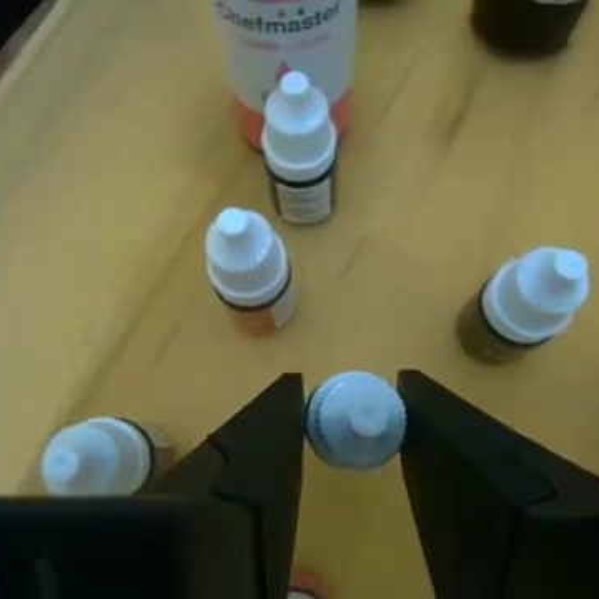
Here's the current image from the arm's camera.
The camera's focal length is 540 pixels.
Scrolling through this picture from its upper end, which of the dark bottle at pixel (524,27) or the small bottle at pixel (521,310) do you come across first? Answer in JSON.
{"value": "the dark bottle"}
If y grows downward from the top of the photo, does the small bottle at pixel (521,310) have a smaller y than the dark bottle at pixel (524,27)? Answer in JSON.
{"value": "no"}
